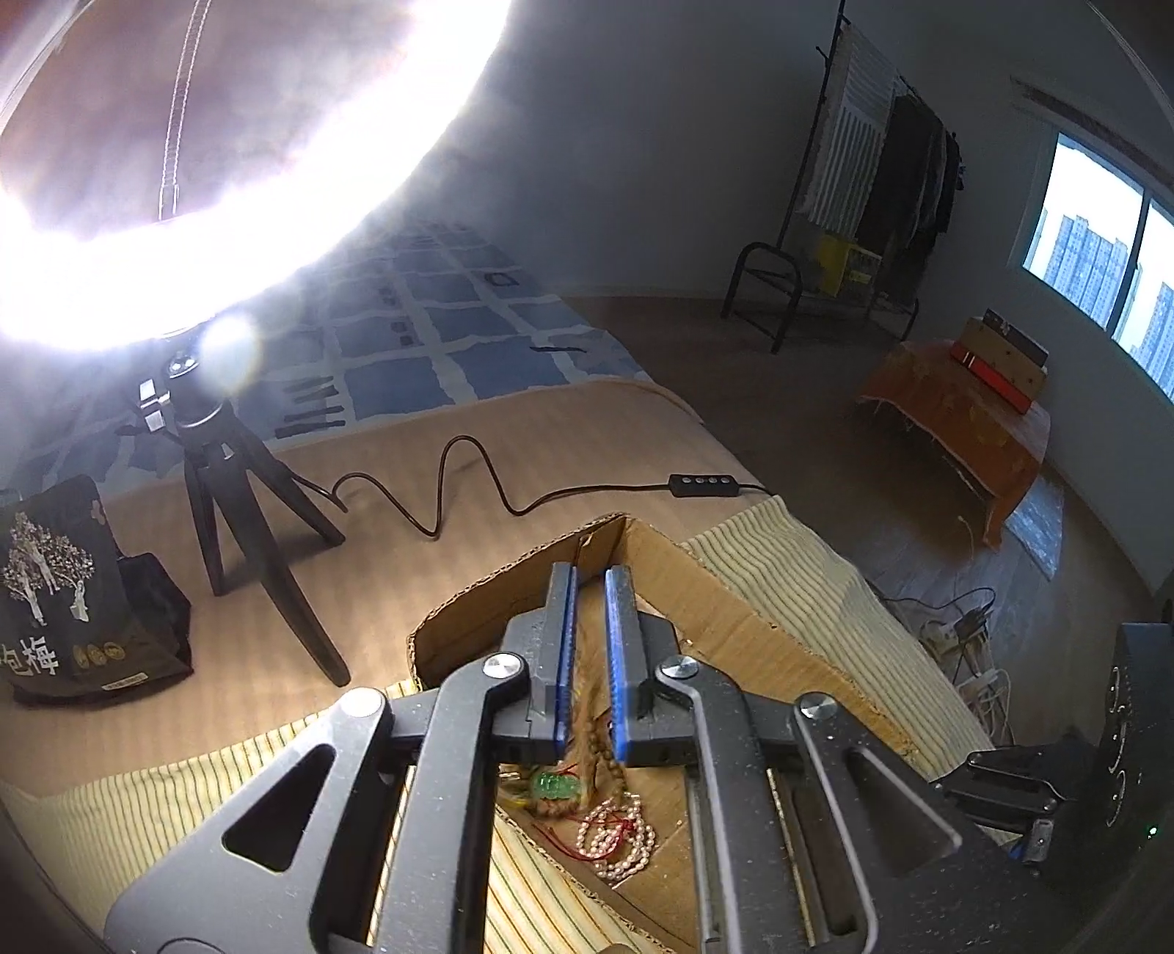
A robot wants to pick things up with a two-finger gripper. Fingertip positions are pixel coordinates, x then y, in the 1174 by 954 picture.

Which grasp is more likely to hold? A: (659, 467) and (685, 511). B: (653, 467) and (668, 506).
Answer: A

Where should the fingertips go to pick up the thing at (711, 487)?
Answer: [[704, 469], [722, 506]]

